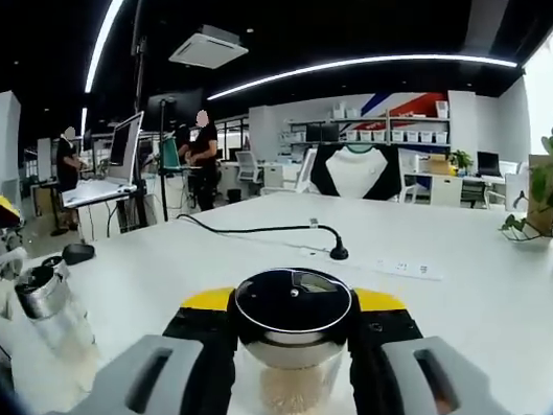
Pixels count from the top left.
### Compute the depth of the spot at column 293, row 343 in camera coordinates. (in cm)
7.5 cm

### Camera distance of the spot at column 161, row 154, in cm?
165.9 cm

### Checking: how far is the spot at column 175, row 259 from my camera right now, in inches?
16.4 in

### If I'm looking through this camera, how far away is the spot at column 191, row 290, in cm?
31.6 cm

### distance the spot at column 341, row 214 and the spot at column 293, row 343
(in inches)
26.2 in

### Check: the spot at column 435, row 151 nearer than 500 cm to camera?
yes

